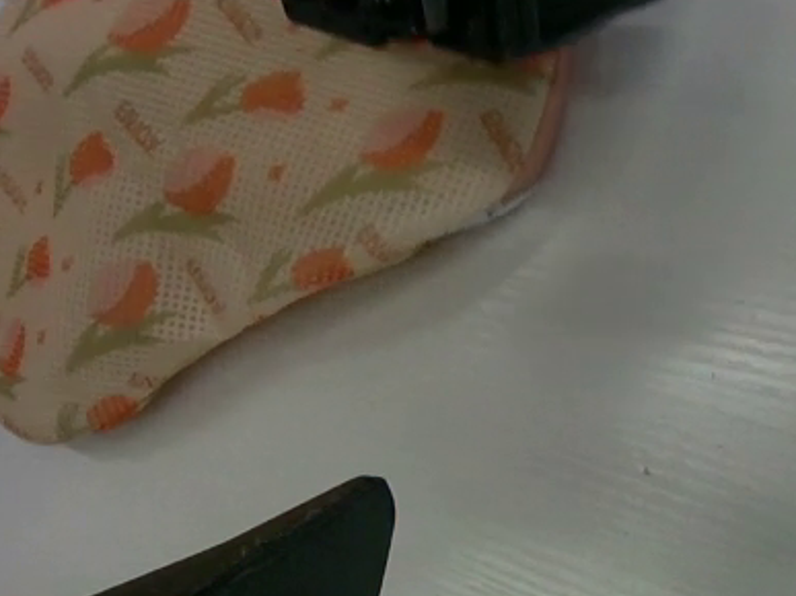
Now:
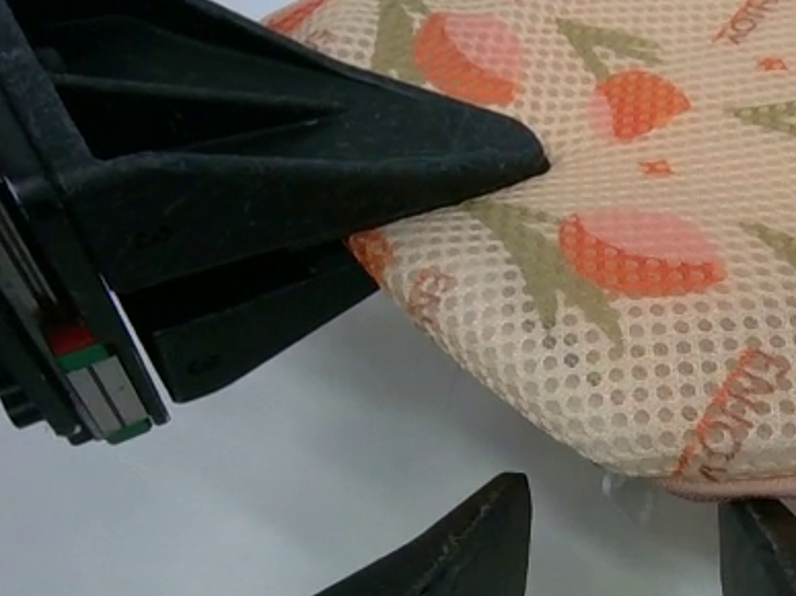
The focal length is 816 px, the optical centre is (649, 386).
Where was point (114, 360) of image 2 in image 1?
out of view
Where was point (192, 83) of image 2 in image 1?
out of view
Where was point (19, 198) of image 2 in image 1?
out of view
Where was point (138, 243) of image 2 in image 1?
out of view
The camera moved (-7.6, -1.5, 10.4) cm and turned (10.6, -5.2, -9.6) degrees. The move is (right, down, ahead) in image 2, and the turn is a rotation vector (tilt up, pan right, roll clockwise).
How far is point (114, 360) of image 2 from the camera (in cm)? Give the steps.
In image 1: out of view, so can't triangulate
Depth by eye ~ 13.7 cm
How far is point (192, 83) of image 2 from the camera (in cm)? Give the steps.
In image 1: out of view, so can't triangulate
Depth by eye ~ 14.4 cm
